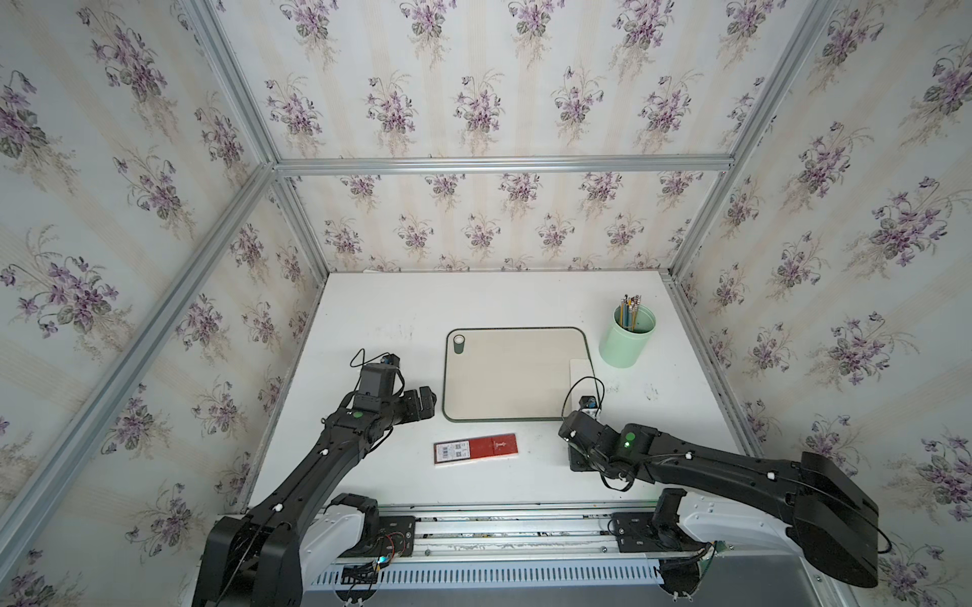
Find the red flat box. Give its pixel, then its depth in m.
(485, 448), 0.848 m
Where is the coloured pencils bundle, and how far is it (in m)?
(629, 305), 0.907 m
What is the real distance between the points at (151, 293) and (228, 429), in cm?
34.5
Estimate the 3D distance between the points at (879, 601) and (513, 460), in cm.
68.0
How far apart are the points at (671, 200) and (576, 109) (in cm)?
41.0
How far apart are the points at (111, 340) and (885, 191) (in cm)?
130.7
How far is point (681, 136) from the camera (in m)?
0.935
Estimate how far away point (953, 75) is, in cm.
56.2
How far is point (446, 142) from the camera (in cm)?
95.6
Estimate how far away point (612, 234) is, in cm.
118.4
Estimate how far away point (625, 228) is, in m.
1.164
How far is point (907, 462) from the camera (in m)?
0.621
